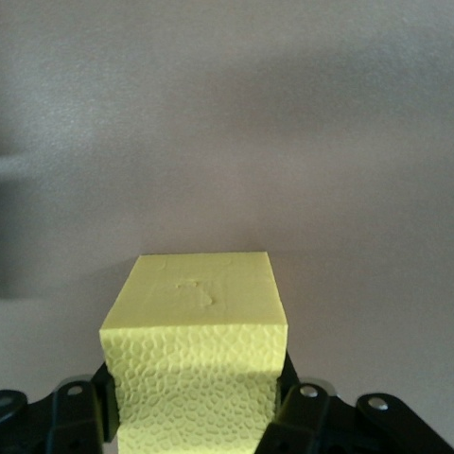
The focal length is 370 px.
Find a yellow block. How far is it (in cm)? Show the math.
Location: (193, 333)
Edge pixels: (105, 353), (285, 353)
Size in the image = 285 − 105 = 180 px
Actual size ≈ 5.9 cm
Depth = focal length × actual size ÷ size in the image = 370 × 5.9 ÷ 180 = 12.1 cm
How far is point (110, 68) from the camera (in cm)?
14.8
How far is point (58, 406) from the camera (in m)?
0.106
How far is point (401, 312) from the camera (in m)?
0.183
